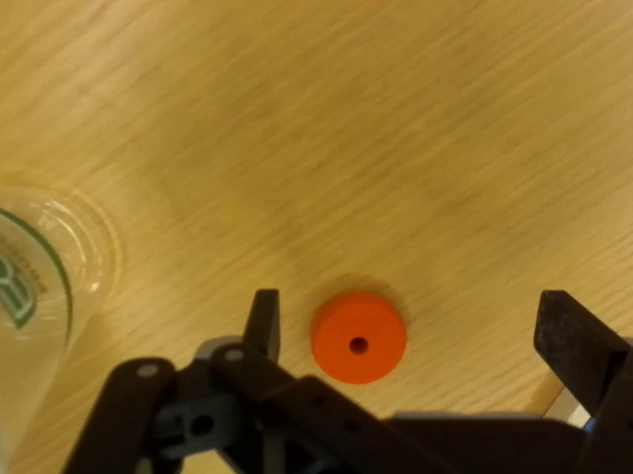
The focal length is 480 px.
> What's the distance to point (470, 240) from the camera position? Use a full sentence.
The depth of point (470, 240) is 18.8 centimeters.
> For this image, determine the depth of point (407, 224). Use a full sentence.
The range from the camera to point (407, 224) is 18.5 centimeters.
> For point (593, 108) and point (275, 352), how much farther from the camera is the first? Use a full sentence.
How much farther point (593, 108) is than point (275, 352) from the camera: 4.1 centimeters.
